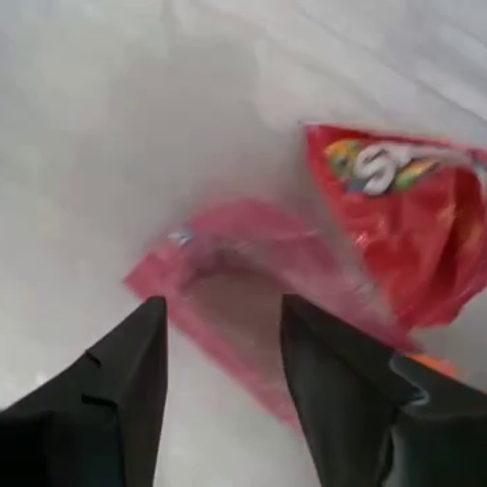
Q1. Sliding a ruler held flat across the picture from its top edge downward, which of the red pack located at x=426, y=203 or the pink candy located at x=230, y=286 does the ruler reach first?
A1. the red pack

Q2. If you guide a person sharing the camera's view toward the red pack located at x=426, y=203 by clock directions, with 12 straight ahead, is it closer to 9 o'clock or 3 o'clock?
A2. 3 o'clock

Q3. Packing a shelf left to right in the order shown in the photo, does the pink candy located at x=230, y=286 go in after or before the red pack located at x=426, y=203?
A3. before

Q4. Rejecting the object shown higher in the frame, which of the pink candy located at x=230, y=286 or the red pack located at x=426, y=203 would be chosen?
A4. the pink candy

